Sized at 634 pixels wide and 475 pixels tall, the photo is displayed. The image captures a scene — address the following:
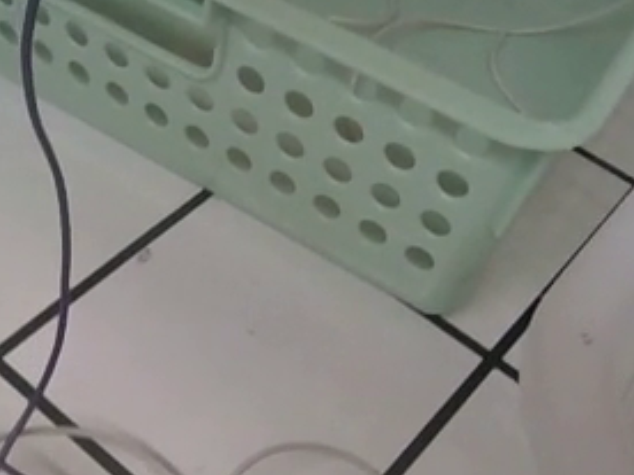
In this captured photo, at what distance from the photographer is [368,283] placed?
10.89 inches

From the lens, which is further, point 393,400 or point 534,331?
point 393,400

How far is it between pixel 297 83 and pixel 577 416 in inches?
5.18

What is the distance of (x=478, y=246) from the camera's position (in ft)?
0.798

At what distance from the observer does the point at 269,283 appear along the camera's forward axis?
0.269 m

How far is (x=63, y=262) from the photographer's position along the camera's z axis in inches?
10.19

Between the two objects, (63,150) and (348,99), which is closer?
(348,99)

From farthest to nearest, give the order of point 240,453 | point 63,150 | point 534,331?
point 63,150 → point 240,453 → point 534,331

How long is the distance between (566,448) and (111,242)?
0.174 meters

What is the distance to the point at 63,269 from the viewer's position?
0.843ft

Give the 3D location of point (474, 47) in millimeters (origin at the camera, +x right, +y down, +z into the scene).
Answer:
(58, -71, 362)

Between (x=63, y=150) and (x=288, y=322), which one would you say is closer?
(x=288, y=322)

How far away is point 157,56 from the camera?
0.253 metres

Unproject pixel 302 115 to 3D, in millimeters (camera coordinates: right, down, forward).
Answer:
(-5, -31, 244)

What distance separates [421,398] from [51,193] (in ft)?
0.417

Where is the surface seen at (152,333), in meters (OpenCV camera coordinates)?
(-0.046, 0.027, 0.249)

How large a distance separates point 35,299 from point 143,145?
6.6 centimetres

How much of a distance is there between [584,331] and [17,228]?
0.181m

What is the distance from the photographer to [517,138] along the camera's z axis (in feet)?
0.670

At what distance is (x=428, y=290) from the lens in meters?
0.262

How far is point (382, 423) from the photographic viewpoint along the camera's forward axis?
0.245m

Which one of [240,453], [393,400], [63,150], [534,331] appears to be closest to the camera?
[534,331]

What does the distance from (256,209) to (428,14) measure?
5.23 inches
